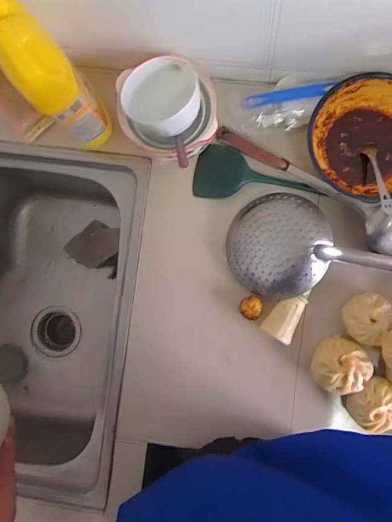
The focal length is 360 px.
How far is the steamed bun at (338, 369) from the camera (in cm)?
53.8
